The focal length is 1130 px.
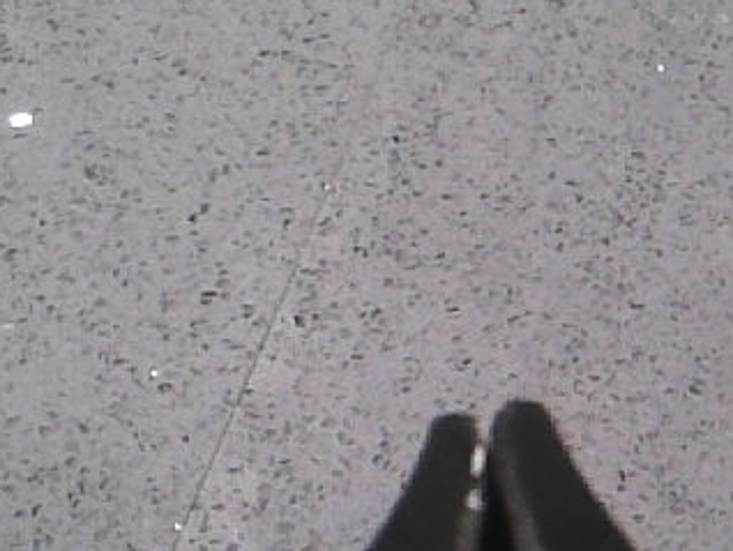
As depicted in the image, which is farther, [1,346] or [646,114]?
[646,114]

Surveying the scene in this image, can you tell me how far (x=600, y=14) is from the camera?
33.2 cm

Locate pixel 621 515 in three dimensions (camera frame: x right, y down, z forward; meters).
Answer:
(0.057, 0.053, 0.254)

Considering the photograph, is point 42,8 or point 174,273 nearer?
point 174,273

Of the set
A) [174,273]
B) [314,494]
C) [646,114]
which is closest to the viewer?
[314,494]

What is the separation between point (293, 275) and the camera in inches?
10.97

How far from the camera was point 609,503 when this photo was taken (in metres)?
0.255

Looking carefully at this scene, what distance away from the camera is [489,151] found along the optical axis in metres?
0.303

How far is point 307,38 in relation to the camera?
0.318m

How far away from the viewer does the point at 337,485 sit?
0.253 metres

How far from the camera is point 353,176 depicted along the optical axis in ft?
0.968

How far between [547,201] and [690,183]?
41 mm

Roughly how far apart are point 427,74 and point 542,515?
0.236 metres

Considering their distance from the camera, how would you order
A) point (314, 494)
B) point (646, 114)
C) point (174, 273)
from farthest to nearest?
point (646, 114), point (174, 273), point (314, 494)

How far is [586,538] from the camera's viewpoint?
87mm

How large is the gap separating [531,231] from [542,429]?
18.7 cm

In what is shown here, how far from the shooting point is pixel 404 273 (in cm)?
28.1

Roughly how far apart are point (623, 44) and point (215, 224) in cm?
13.2

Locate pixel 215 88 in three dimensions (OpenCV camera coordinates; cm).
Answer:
(-4.0, -5.0, 30.6)

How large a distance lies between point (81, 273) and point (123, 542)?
0.065m

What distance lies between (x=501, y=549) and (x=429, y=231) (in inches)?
7.93

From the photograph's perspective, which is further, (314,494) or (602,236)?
(602,236)

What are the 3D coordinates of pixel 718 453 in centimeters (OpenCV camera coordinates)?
(8.2, 4.1, 26.2)
